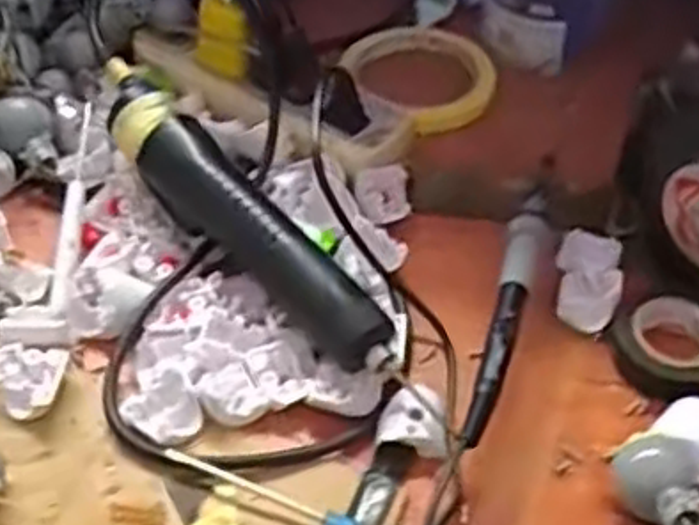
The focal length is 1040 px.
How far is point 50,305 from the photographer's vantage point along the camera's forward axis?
20.65 inches

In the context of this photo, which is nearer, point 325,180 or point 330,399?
point 330,399

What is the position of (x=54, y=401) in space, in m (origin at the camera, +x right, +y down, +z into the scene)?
(-0.137, 0.065, 0.489)

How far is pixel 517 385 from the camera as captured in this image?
1.651 feet

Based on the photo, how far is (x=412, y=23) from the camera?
735 millimetres

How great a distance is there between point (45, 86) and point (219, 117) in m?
0.105

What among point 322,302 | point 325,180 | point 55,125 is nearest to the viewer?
point 322,302

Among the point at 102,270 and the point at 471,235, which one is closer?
the point at 102,270

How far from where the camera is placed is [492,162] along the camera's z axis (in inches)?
24.84

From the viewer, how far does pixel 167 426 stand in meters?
0.468

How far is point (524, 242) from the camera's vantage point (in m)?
0.529

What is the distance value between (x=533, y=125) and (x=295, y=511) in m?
0.306

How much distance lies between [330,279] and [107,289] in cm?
11.8

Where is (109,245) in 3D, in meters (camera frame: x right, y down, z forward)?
(-0.126, -0.009, 0.552)

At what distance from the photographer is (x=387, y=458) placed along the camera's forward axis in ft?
1.539

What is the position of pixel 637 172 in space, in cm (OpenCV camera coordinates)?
(15.0, -4.7, 53.3)

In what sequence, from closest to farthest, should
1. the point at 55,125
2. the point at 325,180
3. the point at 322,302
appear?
the point at 322,302 < the point at 325,180 < the point at 55,125

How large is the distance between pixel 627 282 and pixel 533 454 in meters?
0.119

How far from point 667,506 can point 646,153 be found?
18.9 cm

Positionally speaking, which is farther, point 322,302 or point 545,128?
point 545,128

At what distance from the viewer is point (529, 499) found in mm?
461

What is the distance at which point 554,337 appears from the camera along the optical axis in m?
0.522

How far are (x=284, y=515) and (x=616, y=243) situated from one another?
239mm
